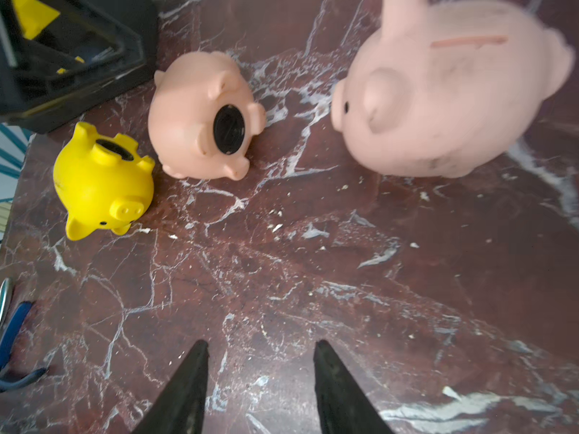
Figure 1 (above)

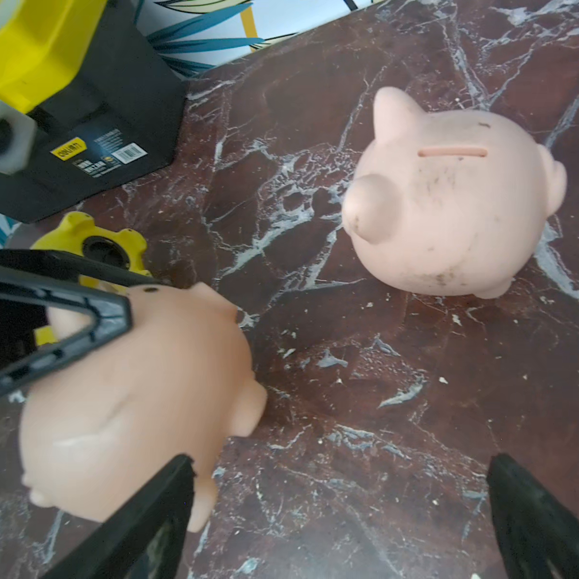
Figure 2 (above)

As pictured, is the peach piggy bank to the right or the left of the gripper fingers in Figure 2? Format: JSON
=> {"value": "left"}
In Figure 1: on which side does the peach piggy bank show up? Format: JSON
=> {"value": "right"}
